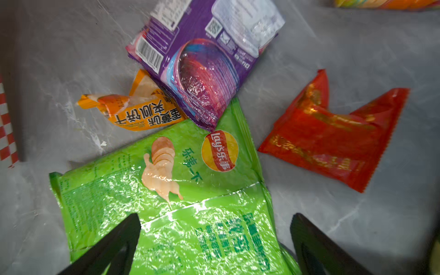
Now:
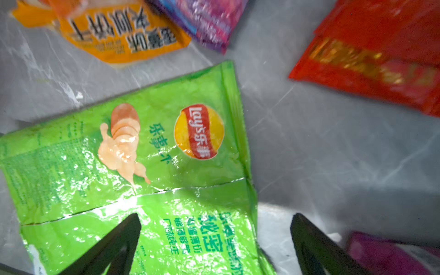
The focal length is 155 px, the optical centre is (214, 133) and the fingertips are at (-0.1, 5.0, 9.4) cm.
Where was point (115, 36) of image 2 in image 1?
[140, 119]
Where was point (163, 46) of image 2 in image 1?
[171, 121]
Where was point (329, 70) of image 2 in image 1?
[283, 151]
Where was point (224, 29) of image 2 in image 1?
[212, 117]
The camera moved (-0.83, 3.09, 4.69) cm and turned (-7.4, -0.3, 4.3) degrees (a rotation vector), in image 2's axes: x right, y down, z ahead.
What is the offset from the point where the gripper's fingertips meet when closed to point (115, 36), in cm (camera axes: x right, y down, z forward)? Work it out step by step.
Same point in image 1: (140, 119)
Lens distortion: small
Corrected for the turn = (140, 119) rotated by (7.4, 0.3, -4.3) degrees = (138, 104)
Disparity in y = 104 - 36 = 68 px
Pixels from centre = 104 - 133 = -29 px
Depth = (focal length * move down - pixels from centre * move ahead) / disparity = (155 * 3.09 - (-29) * 4.69) / 68 = (478.95 - (-136.01)) / 68 = 614.96 / 68 = 9.0 cm
Right of the camera ≈ -5.8 cm
Down from the camera ≈ -5.3 cm
Offset = (right, down, depth) - fingertips = (-5.8, -5.3, 9.0) - (-0.1, 5.0, 9.4) = (-5.7, -10.3, -0.4) cm
Between the fingers? no
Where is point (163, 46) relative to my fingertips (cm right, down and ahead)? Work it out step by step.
Same point in image 1: (171, 121)
Lens distortion: small
Corrected for the turn = (171, 121) rotated by (7.4, 0.3, -4.3) degrees = (170, 104)
Disparity in y = 104 - 46 = 58 px
Pixels from centre = 104 - 133 = -29 px
Depth = (focal length * move down - pixels from centre * move ahead) / disparity = (155 * 3.09 - (-29) * 4.69) / 58 = (478.95 - (-136.01)) / 58 = 614.96 / 58 = 10.6 cm
Right of the camera ≈ -3.5 cm
Down from the camera ≈ -5.6 cm
Offset = (right, down, depth) - fingertips = (-3.5, -5.6, 10.6) - (-0.1, 5.0, 9.4) = (-3.4, -10.6, 1.2) cm
Between the fingers? no
